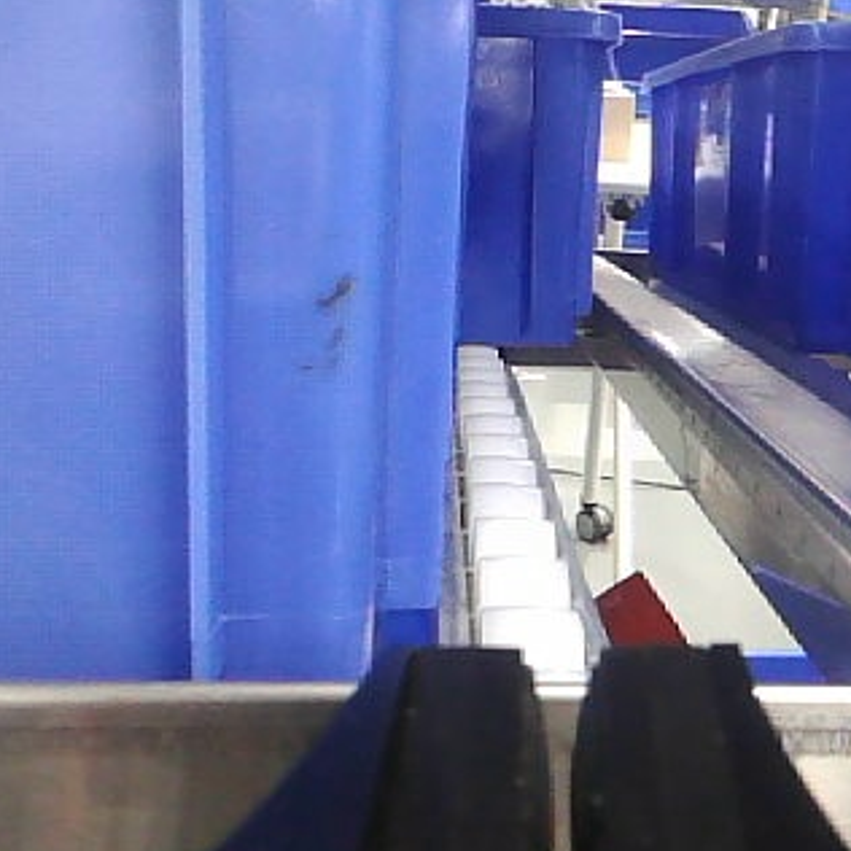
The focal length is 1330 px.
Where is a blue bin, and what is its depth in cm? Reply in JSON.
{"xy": [537, 55], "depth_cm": 65.4}
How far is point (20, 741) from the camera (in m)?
0.184
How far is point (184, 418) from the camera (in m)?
0.197
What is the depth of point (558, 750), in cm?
20.3
